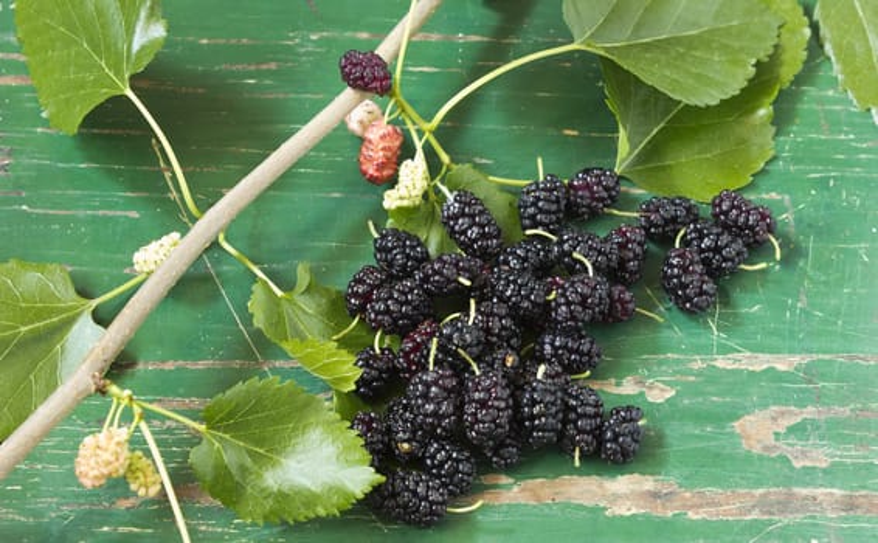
Does a 1.7cm opening suffice to grasp the green leaf at (279, 455) across its width?
A) No B) Yes
Answer: A
How wide does the hand have to open to take the black mulberry at (487, 408)?
Answer: 1.4cm
Determine the physical width of the red unripe mulberry at (380, 152).
Answer: 1.2cm
The black mulberry at (487, 408): how long?
A) 1.1cm B) 0.6cm C) 4.6cm D) 2.3cm
Answer: D
Measure the straight-line distance from the red unripe mulberry at (380, 152) to the mulberry stem at (494, 76).
A) 2.0cm B) 4.4cm C) 3.0cm
Answer: B
The mulberry stem at (494, 76) — how long is it?
A) 1.0cm B) 5.4cm C) 3.1cm D) 1.7cm
Answer: B
depth of the mulberry stem at (494, 76)
A) 38.6cm B) 54.6cm C) 77.1cm
Answer: B
